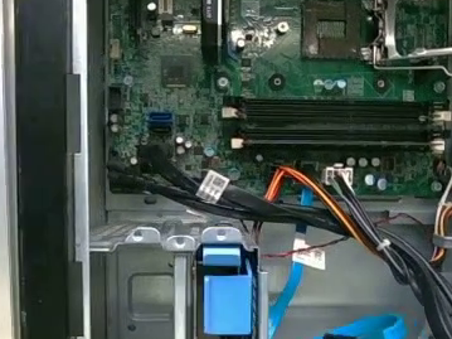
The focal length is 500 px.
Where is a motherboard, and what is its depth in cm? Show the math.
Location: (248, 17)
Opposite edges: (108, 46), (434, 50)
Apparent size = sqrt((434 - 108)^2 + (50 - 46)^2) = 326 px
True size ≈ 22.3 cm
Depth = focal length * true size / apparent size = 500 * 22.3 / 326 = 34.2 cm
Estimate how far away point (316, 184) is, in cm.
31.5
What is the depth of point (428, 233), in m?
0.374
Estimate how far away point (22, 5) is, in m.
0.193
